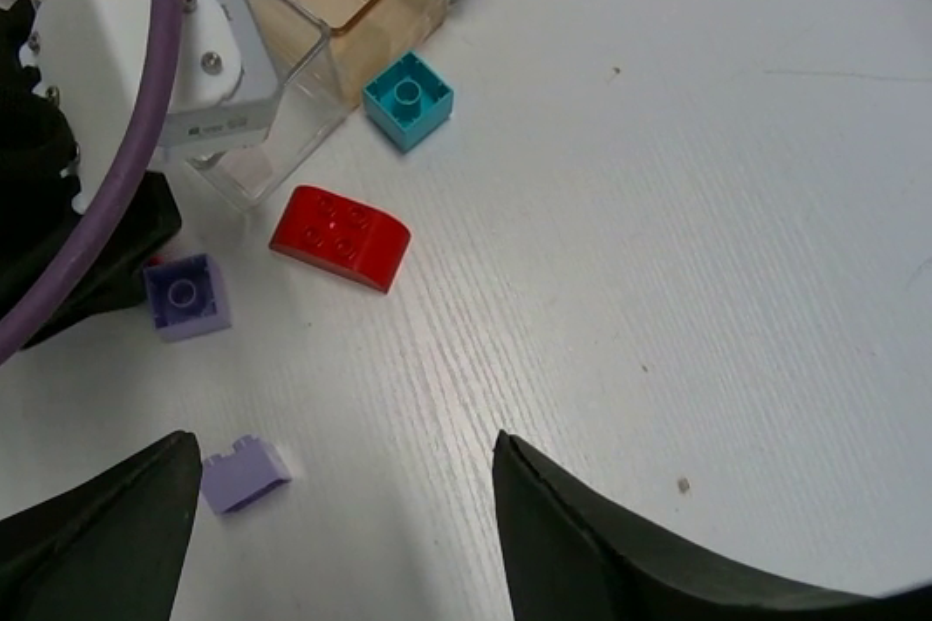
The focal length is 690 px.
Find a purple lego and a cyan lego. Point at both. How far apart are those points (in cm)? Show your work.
Purple lego: at (185, 290), depth ≈ 31.9 cm
Cyan lego: at (405, 98), depth ≈ 33.5 cm
Gap in the image plane ≈ 14.2 cm
Depth gap = 33.5 − 31.9 = 1.6 cm
Straight-line distance = √(gap in the image plane² + depth gap²) = √(14.2² + 1.6²) = 14.3 cm
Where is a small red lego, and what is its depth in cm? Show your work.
Pixel: (332, 232)
Opposite edges: (283, 213), (402, 259)
Apparent size = √((402 − 283)² + (259 − 213)²) = 128 px
True size ≈ 6.1 cm
Distance from the camera = focal length × true size / apparent size = 690 × 6.1 / 128 = 32.9 cm
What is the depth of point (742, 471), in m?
0.31
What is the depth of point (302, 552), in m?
0.31
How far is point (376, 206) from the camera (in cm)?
33.9
